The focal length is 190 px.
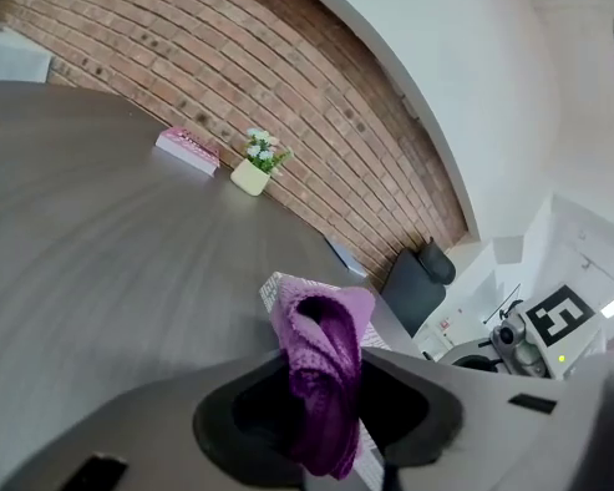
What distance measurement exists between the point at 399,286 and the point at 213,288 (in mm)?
959

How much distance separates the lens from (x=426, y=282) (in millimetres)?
952

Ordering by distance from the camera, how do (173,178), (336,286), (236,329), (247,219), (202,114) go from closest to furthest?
(236,329), (173,178), (247,219), (336,286), (202,114)

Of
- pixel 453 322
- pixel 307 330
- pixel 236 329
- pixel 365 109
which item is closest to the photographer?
pixel 307 330

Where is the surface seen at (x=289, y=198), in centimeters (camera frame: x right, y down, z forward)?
(-7.0, -18.8, 74.7)

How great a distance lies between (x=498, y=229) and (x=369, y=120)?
1191mm

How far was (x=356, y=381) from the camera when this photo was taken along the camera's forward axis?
0.073 metres

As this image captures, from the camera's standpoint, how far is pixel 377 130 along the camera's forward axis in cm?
68.2

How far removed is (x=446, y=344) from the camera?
1.026 m

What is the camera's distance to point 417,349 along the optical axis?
0.466 m

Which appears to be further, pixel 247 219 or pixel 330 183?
pixel 330 183

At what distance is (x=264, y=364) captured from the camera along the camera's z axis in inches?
2.79

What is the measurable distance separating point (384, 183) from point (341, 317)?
2.816 feet

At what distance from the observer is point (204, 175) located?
414mm

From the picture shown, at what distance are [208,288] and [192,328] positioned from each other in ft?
0.170

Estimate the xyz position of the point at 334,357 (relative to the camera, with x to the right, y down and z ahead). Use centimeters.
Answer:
(1.1, 4.8, 7.2)

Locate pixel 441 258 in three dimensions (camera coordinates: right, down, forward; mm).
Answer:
(776, 69, 933)

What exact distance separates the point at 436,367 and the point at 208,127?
0.781 meters

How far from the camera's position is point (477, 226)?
891 millimetres

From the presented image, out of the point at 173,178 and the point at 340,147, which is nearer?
the point at 173,178

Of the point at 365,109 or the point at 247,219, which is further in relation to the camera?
the point at 365,109

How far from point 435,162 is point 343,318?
1056mm

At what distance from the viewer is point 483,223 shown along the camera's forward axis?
0.889 meters
